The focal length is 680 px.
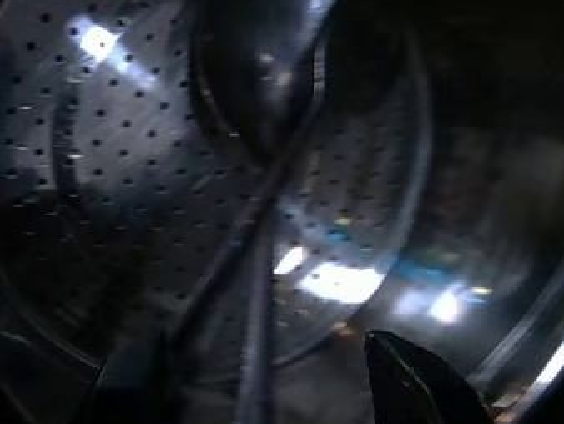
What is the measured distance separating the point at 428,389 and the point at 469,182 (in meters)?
0.138

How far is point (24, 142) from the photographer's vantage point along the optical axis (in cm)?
16.0

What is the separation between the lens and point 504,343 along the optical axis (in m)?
0.203

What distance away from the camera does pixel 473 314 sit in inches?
8.27

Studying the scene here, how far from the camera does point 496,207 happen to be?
212 millimetres

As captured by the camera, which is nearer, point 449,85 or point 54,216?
point 54,216

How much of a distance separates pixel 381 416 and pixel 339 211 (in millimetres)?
115

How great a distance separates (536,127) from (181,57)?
0.106 metres

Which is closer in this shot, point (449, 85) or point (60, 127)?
point (60, 127)

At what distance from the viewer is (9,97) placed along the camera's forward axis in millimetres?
156

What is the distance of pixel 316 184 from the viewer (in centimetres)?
20.5

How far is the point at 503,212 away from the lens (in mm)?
211

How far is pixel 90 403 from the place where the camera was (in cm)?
8.0

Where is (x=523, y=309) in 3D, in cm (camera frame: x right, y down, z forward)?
(7.1, 2.9, 20.5)

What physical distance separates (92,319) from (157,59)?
7.1cm

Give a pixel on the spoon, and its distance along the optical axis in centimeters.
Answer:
(264,79), 18.6 centimeters

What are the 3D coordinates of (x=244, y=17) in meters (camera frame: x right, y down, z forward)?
(-0.010, -0.052, 0.182)
